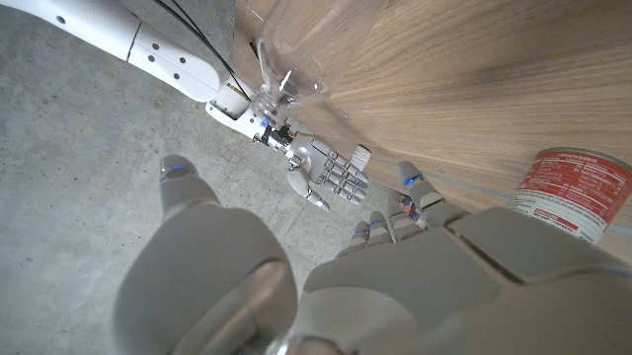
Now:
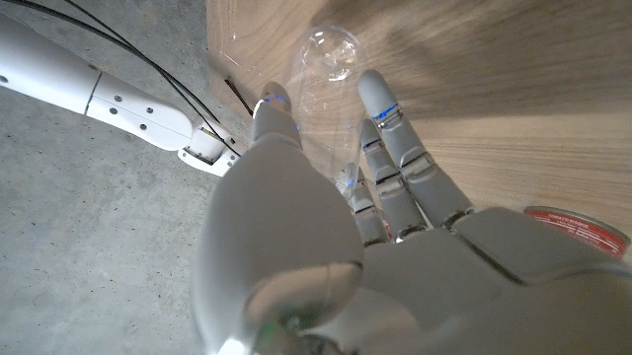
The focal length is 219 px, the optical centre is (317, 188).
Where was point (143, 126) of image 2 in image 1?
[177, 76]
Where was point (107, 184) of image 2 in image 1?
[137, 148]
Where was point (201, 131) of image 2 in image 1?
[228, 87]
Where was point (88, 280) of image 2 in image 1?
[120, 234]
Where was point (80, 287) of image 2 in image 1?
[113, 240]
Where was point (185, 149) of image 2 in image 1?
[212, 103]
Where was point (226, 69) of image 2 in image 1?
[251, 29]
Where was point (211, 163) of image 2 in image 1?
[235, 118]
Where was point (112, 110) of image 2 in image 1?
[150, 58]
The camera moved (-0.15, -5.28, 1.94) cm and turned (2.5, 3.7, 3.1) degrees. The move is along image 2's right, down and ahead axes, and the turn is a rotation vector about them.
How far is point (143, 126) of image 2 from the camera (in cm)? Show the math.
Match in image 1: (177, 76)
Lens distortion: small, but non-square pixels can throw off triangulation
Estimated depth ≈ 32.8 cm
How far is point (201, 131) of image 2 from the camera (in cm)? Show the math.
Match in image 1: (228, 87)
Lens distortion: small, but non-square pixels can throw off triangulation
Estimated depth ≈ 37.4 cm
